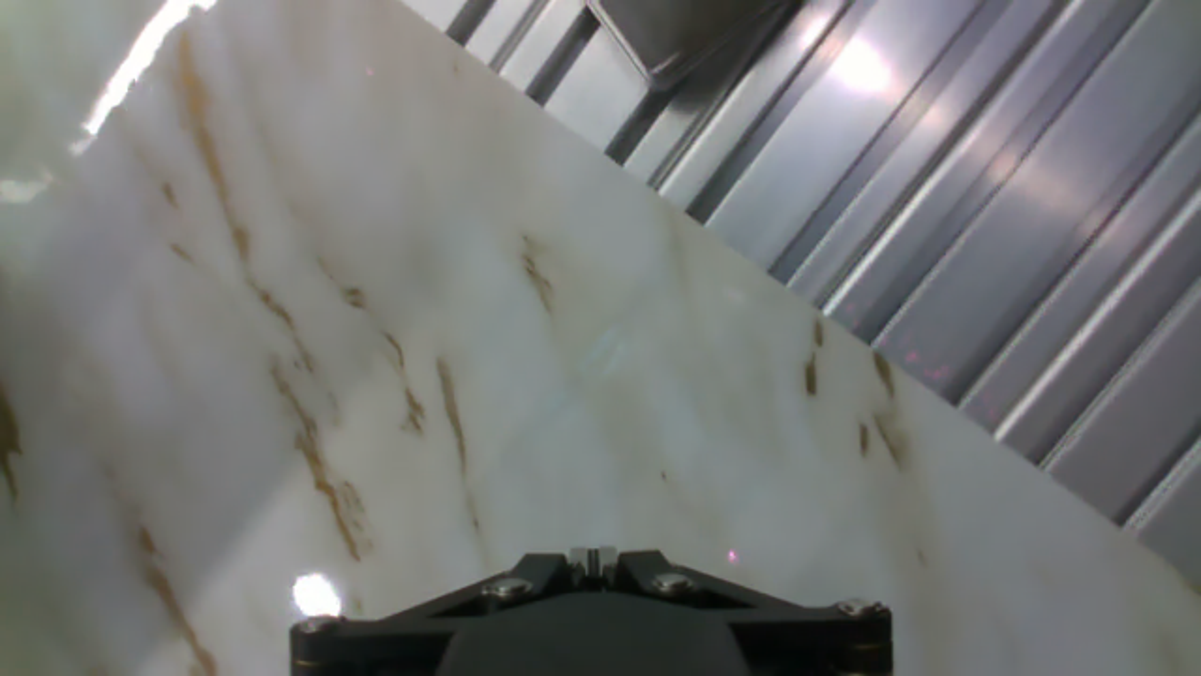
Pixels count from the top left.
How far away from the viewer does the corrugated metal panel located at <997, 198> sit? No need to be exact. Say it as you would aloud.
Thirty-two centimetres.
